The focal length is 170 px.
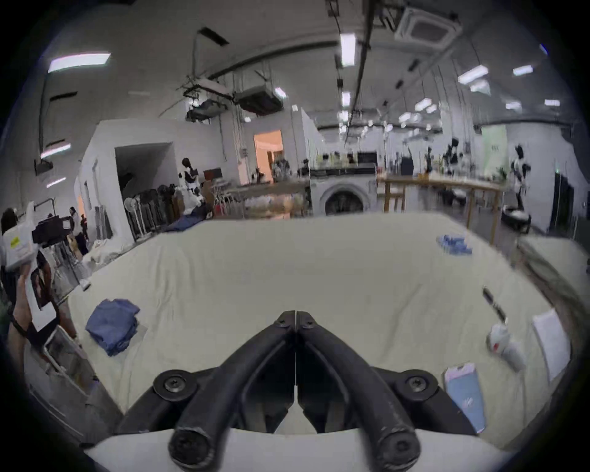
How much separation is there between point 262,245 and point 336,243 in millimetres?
319

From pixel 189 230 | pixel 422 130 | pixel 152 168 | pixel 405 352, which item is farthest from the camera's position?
pixel 422 130

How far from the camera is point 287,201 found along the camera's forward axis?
7.425ft

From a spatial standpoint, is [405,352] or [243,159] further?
[243,159]

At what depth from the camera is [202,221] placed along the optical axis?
1.30 m

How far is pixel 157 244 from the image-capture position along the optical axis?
0.89m

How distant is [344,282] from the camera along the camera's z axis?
1.528ft

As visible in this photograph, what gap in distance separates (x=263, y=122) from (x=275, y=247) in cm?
676.9

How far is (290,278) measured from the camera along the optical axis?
51.2 cm

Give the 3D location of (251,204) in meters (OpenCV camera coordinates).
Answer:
(-0.594, -0.432, 2.334)

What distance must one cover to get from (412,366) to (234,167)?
679.9 cm

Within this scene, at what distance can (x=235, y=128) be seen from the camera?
17.963 ft

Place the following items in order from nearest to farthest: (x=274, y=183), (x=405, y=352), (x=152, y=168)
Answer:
(x=405, y=352)
(x=274, y=183)
(x=152, y=168)

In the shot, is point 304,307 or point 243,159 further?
point 243,159

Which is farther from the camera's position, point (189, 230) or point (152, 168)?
point (152, 168)

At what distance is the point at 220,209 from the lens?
457.6 cm

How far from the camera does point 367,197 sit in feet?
4.72

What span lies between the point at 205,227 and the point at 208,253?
0.48 meters

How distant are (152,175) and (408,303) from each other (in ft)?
22.52

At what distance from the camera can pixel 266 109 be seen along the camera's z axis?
5137mm

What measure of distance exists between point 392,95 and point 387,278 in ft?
30.57

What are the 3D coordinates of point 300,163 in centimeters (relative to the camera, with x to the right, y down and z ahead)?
(21.0, -267.9, 607.2)

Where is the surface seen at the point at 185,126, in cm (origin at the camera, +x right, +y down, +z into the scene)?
(-351.9, -351.6, 414.9)
